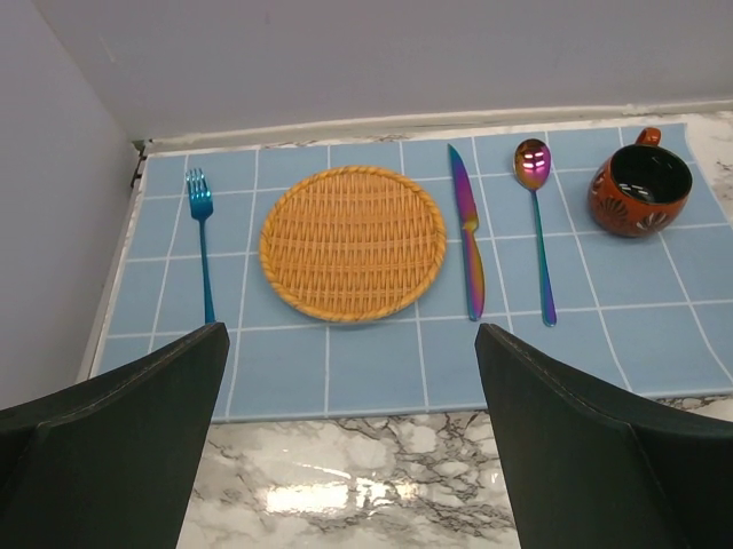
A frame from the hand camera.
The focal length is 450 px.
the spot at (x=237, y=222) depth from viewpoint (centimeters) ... 47
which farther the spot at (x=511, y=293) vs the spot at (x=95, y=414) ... spot at (x=511, y=293)
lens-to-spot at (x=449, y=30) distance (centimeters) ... 46
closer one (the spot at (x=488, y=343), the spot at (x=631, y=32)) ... spot at (x=488, y=343)
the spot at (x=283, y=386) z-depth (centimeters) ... 38
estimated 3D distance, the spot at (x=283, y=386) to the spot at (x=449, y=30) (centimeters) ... 39
